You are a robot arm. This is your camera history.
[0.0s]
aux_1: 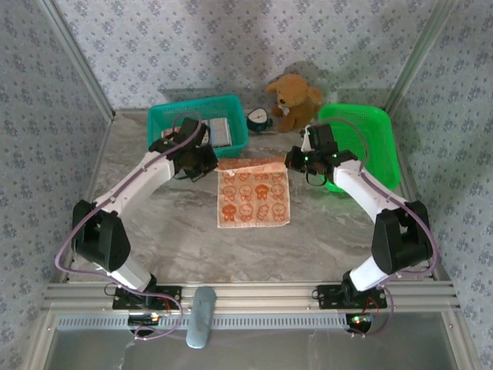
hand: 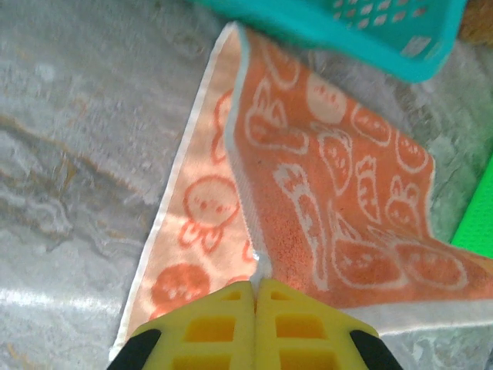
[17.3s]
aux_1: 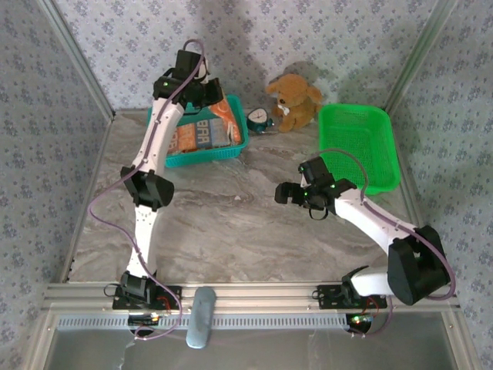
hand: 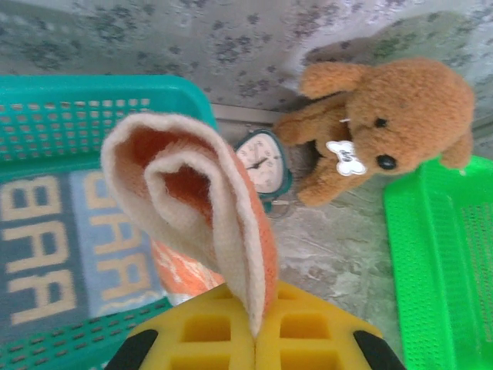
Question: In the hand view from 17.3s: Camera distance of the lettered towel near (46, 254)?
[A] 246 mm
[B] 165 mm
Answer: A

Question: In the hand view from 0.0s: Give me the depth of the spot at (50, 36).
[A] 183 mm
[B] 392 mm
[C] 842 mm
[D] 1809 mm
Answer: A

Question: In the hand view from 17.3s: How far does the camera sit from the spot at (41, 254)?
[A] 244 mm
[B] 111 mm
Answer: A

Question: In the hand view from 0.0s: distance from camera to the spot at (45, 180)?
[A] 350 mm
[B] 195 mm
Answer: B

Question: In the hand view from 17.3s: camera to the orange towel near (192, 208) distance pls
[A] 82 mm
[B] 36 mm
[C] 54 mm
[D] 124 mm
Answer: A

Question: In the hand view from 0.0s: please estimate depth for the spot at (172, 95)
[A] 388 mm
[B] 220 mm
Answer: B

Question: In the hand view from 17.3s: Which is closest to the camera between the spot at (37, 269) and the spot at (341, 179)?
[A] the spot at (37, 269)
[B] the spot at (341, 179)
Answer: A

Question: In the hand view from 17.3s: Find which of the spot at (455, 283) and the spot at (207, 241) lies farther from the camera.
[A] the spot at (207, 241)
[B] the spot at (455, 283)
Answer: B

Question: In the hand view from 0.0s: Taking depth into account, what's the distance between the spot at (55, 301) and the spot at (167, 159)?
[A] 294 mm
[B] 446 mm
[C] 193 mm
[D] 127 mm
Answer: D

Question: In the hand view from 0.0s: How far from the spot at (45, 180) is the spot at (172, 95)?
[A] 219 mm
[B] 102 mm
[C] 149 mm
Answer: B

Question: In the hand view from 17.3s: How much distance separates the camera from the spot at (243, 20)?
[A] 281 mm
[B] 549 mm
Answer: A

